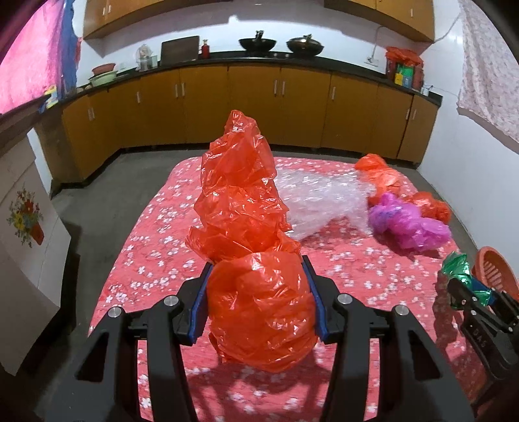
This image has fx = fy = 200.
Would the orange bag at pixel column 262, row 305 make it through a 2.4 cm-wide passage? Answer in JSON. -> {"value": false}
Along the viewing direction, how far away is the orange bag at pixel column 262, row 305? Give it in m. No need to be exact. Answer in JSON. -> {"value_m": 0.08}
